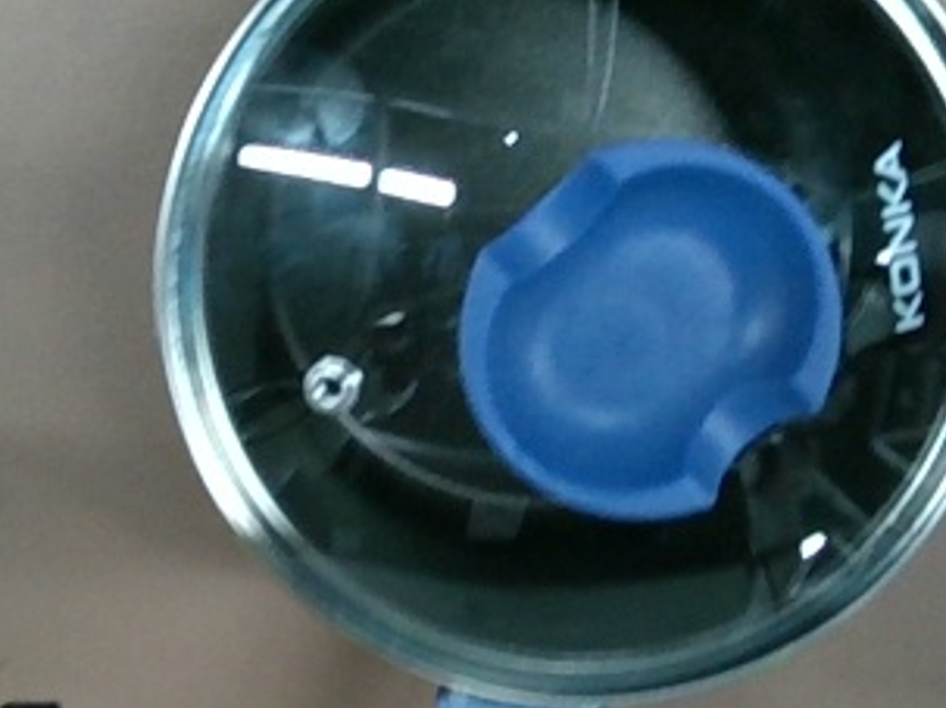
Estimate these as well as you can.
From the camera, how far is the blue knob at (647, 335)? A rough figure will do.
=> It's roughly 19cm from the lens.
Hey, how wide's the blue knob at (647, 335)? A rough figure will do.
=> Looks like 6cm.
